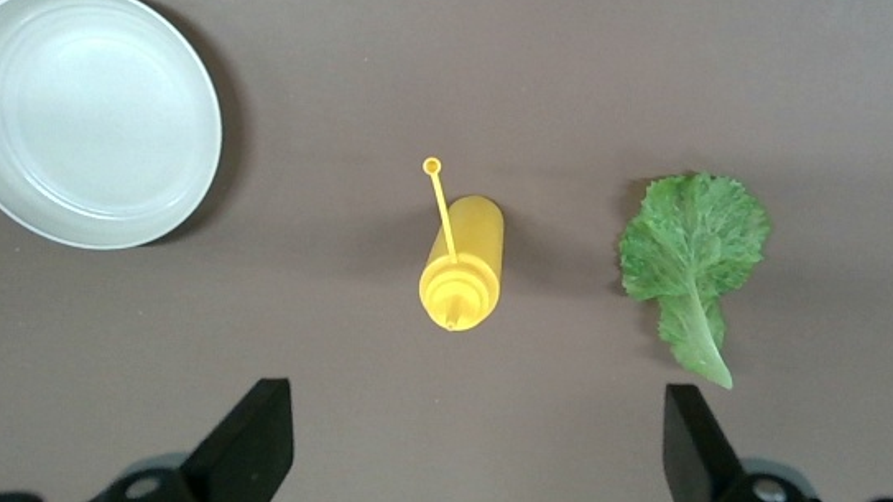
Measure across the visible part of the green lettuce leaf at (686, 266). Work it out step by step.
True size ≈ 13.9 cm
Endpoints: (668, 342), (710, 174)
Apparent size = √((710 − 668)² + (342 − 174)²) = 173 px
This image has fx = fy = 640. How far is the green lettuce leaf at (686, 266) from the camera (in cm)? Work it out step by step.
Distance from the camera = focal length × true size / apparent size = 640 × 13.9 / 173 = 51.4 cm
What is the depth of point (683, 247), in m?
0.500
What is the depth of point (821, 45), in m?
0.486
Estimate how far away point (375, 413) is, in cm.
54.9
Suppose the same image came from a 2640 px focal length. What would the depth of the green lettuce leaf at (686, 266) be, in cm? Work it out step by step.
Distance from the camera = focal length × true size / apparent size = 2640 × 13.9 / 173 = 212.1 cm
